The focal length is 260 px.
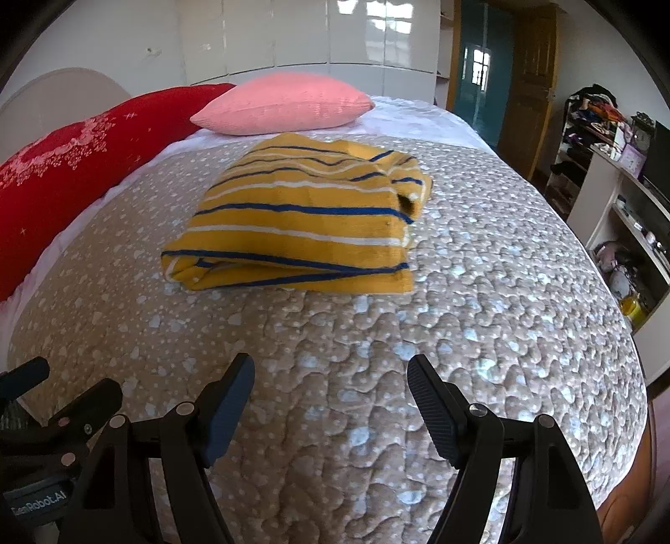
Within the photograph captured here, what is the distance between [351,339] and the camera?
6.55 inches

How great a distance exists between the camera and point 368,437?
12.5cm

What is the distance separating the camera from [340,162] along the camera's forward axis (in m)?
0.213

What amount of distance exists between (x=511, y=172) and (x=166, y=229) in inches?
24.17

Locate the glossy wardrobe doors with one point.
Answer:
(364, 33)

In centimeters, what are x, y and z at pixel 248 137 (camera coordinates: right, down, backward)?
(-20.1, -37.0, -52.8)

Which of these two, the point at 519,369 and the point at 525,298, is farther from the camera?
the point at 525,298

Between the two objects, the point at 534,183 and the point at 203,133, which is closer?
the point at 203,133

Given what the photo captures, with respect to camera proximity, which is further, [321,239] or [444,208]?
[444,208]

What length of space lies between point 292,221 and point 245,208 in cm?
4.0

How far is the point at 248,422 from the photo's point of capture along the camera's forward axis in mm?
129

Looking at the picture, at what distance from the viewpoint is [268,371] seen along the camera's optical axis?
150 mm

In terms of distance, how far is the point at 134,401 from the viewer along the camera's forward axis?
129 millimetres

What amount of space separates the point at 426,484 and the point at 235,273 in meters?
0.194

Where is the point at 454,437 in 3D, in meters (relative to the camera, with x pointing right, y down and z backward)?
(0.039, 0.046, -0.063)

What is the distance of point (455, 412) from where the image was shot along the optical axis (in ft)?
0.232

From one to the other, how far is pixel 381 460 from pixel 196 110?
3.301 ft

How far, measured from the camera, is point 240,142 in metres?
0.492
